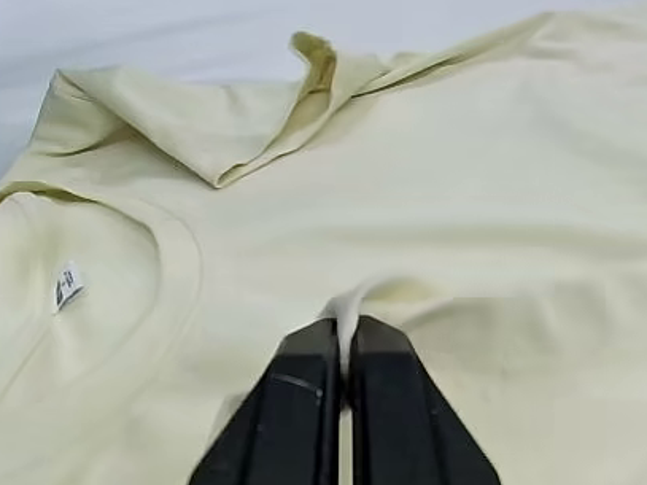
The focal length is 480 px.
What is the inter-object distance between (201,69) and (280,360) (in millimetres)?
362

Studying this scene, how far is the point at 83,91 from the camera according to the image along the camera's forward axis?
0.306 metres

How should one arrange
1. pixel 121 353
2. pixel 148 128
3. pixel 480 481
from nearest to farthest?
pixel 480 481 → pixel 121 353 → pixel 148 128

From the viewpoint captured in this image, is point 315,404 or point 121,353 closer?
point 315,404

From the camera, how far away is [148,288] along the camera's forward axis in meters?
0.202

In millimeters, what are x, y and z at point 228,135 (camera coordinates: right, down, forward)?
(-54, -60, 289)

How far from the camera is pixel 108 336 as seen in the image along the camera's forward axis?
0.185 m

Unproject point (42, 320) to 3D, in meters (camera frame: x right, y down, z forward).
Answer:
(-0.110, 0.031, 0.193)

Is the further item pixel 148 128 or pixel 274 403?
pixel 148 128

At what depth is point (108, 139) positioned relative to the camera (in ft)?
0.994

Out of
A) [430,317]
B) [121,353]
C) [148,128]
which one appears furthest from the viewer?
[148,128]

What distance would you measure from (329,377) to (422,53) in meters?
0.330

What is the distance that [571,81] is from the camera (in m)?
0.307

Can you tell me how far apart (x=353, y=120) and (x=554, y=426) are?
22.3 cm

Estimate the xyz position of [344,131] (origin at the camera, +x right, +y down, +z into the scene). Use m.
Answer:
(0.013, -0.064, 0.292)

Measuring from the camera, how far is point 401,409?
0.215 feet

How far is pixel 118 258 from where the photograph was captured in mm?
220

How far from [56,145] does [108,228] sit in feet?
0.314

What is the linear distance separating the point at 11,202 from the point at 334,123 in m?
0.174

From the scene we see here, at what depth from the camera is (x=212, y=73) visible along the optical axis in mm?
384

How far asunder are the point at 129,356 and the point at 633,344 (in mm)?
164

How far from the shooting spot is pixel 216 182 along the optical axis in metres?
0.257

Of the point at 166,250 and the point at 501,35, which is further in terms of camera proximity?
the point at 501,35
